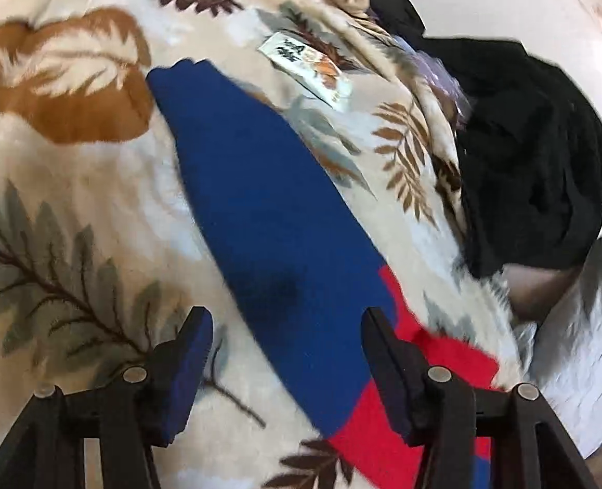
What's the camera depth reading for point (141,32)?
0.157 m
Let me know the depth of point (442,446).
0.053 m
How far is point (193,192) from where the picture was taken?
0.154 m
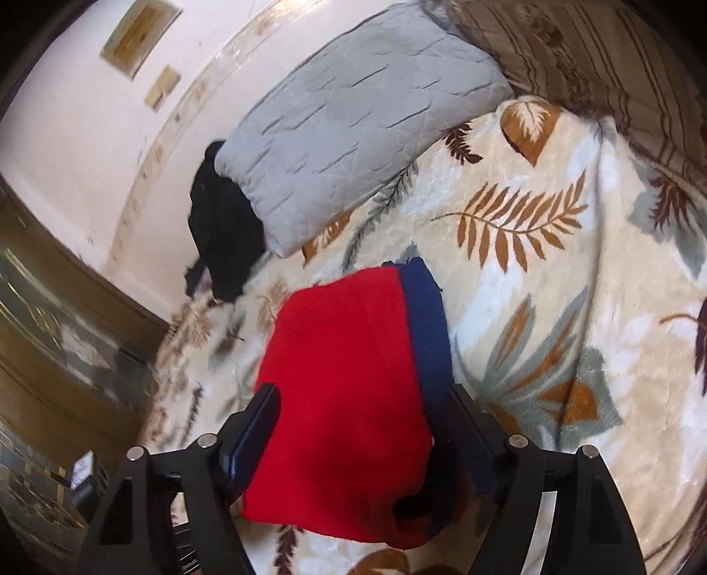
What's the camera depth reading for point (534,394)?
0.142 m
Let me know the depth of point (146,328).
1.168 m
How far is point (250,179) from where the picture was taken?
0.480 m
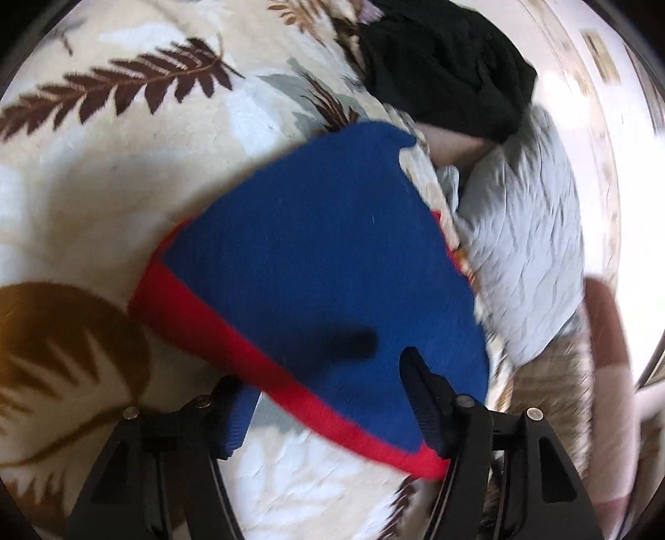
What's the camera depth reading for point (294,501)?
0.107 m
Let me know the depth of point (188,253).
0.077 m
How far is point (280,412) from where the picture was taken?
0.118 m
